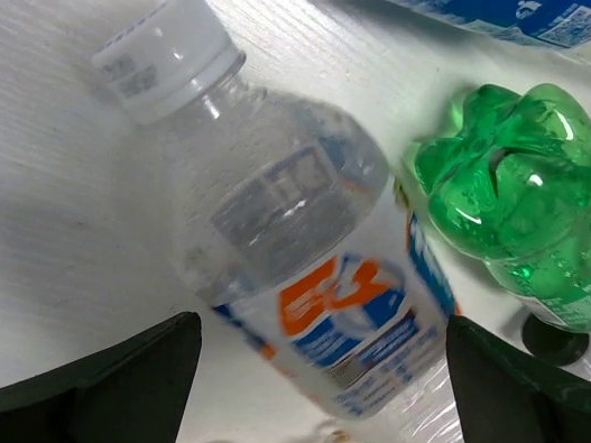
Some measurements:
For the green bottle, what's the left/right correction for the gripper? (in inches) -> right by 2.6 inches
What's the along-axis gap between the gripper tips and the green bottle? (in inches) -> 1.1 inches
